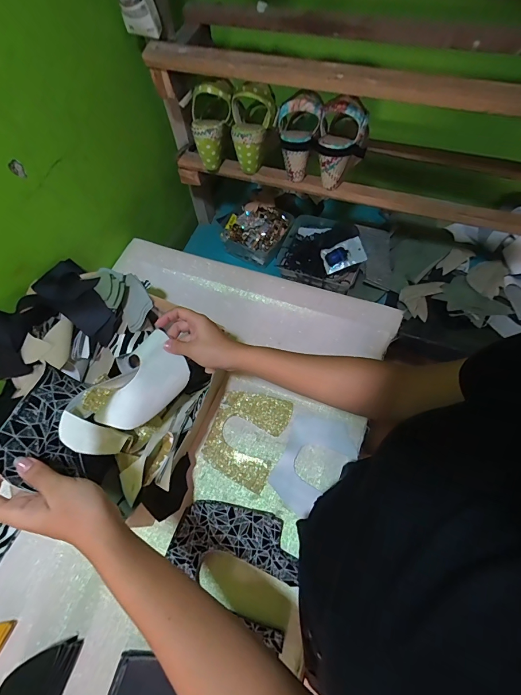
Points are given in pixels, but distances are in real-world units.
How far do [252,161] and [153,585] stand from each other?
0.702 m

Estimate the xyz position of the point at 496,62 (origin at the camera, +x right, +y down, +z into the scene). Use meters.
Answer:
(0.411, -0.497, 0.592)

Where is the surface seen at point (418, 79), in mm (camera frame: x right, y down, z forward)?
(234, -396, 501)

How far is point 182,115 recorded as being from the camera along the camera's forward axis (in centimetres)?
72.5

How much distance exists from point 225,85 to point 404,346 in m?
0.659

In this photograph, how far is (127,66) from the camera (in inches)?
25.34

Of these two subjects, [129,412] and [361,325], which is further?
[361,325]

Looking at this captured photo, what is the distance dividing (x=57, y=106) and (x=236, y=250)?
1.495 ft

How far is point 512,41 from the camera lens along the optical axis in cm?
53.2

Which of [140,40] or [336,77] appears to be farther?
[140,40]

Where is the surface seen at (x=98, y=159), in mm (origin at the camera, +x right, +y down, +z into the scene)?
(-307, -357, 645)

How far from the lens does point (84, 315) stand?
21.59 inches

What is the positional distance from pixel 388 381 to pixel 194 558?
14.67 inches

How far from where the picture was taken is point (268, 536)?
502mm

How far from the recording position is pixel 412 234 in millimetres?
900

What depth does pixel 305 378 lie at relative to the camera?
0.438 meters

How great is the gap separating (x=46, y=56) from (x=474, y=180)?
36.95 inches

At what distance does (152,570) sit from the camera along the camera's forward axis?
11.99 inches

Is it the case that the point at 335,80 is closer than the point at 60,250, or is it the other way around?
the point at 335,80

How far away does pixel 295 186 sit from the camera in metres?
0.699

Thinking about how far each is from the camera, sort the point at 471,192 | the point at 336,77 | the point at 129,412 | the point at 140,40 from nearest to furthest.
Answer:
1. the point at 129,412
2. the point at 336,77
3. the point at 140,40
4. the point at 471,192

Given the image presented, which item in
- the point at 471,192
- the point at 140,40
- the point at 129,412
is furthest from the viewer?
the point at 471,192

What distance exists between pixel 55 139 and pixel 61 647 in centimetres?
74.9
